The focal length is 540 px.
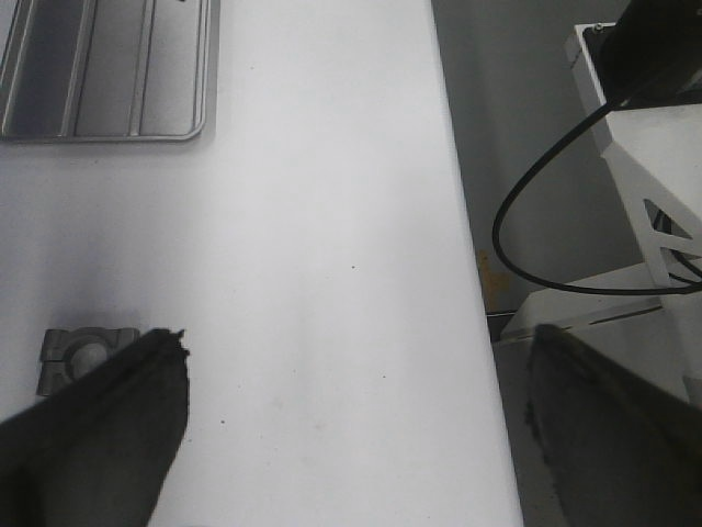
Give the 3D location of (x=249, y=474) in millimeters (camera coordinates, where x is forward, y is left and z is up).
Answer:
(301, 57, -131)

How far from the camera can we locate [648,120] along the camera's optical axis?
0.404m

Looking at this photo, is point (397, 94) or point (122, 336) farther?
point (397, 94)

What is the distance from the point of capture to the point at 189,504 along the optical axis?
0.964 feet

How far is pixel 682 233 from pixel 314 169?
0.289m

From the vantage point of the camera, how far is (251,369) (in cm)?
32.3

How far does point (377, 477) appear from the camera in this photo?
0.304 metres

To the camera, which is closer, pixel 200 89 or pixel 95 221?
pixel 95 221

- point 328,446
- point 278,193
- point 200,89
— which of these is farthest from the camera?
point 200,89

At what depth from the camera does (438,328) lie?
33.9 centimetres

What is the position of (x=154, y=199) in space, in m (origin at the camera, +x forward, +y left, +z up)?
(0.362, 0.133, 0.027)

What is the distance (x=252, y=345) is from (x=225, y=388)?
0.029 metres

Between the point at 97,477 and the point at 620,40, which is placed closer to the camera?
the point at 97,477

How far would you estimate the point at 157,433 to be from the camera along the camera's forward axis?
9.4cm

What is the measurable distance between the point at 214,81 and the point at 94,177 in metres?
0.110

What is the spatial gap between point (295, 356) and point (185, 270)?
9.0 cm

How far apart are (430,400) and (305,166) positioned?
0.177m

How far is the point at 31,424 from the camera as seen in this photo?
7.1cm

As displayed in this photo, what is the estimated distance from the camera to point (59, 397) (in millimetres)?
77

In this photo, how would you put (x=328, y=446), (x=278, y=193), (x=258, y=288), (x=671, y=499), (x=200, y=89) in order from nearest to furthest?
1. (x=671, y=499)
2. (x=328, y=446)
3. (x=258, y=288)
4. (x=278, y=193)
5. (x=200, y=89)

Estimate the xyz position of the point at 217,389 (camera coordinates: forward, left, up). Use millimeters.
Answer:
(317, 79, -88)

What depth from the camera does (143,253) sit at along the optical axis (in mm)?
347

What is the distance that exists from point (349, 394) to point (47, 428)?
26.3 centimetres
